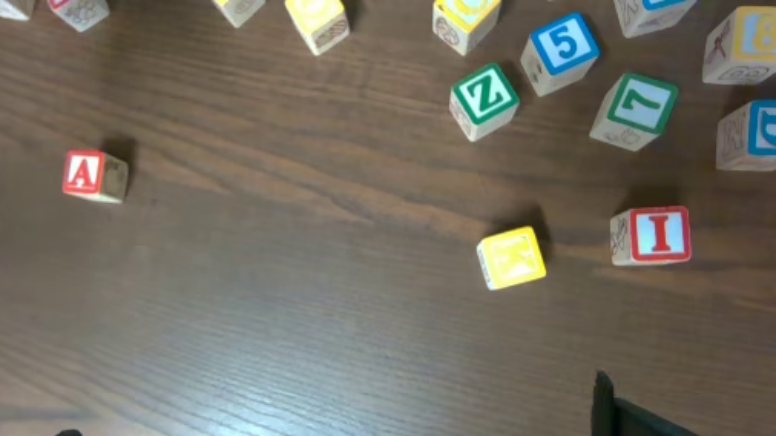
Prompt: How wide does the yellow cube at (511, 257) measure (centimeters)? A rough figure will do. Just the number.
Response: 3

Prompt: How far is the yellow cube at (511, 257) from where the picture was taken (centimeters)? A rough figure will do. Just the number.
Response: 29

